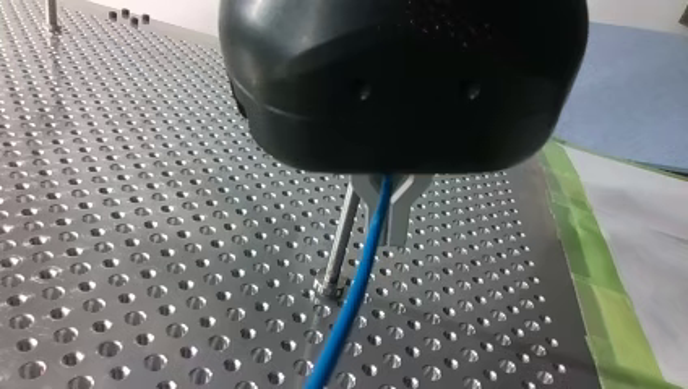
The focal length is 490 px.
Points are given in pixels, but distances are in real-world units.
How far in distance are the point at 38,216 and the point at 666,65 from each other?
3.243 feet

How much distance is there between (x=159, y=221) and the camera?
292 mm

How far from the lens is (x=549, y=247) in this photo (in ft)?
1.25

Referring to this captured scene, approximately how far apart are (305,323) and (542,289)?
170 mm

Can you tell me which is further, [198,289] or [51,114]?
[51,114]

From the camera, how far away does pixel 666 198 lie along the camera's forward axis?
564 mm

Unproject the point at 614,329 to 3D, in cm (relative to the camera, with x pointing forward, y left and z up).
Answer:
(30.7, -16.4, -7.4)

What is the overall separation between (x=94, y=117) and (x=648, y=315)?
431mm

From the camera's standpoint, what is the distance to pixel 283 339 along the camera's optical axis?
0.24 metres

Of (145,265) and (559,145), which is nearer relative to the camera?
(145,265)

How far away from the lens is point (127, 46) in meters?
0.56

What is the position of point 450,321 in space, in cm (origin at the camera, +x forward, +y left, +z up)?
(27.7, -5.6, -6.3)

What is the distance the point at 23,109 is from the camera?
14.76 inches

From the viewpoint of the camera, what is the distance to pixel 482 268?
0.33 metres

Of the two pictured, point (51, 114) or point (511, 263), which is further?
point (51, 114)

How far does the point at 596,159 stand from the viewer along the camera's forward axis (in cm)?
62.7

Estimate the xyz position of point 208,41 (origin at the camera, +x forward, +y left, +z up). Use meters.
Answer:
(0.658, 0.187, 0.224)

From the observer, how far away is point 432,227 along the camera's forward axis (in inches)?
14.41

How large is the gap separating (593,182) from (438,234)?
0.911ft

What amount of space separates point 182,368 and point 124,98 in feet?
1.01

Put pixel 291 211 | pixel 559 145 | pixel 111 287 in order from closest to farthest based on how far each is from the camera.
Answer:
pixel 111 287, pixel 291 211, pixel 559 145

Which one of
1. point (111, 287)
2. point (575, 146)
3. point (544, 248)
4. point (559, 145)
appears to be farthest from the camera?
point (575, 146)

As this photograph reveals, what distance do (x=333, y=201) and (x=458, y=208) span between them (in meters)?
0.11
